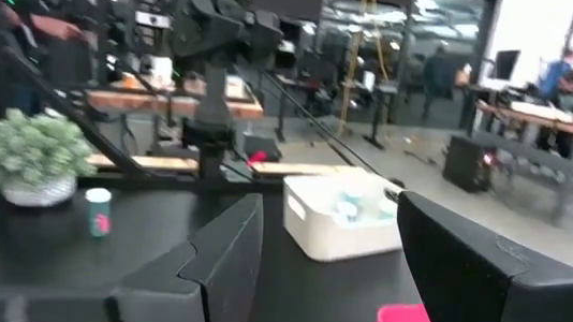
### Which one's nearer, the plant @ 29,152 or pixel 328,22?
the plant @ 29,152

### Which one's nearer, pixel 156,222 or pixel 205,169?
pixel 156,222

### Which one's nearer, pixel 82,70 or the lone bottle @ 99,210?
the lone bottle @ 99,210

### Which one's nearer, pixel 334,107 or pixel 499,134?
pixel 499,134

